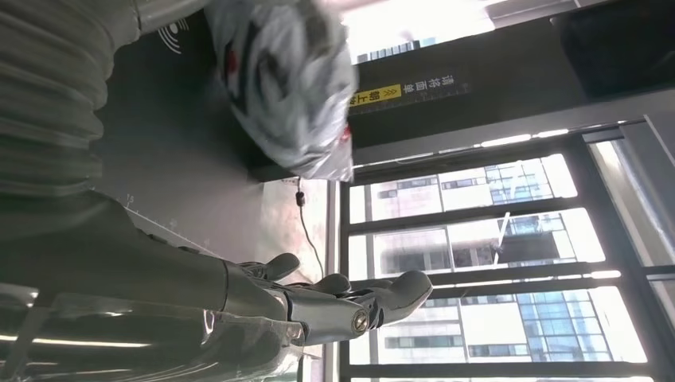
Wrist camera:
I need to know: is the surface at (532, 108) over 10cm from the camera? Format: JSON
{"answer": true}
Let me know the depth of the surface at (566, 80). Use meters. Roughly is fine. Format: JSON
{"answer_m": 0.35}
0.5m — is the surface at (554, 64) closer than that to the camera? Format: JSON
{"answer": true}
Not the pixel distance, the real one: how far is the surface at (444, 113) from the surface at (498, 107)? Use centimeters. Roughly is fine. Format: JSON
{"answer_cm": 6}
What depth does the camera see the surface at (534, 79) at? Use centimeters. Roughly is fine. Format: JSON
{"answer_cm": 36}
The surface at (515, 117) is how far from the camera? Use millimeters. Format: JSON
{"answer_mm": 353}
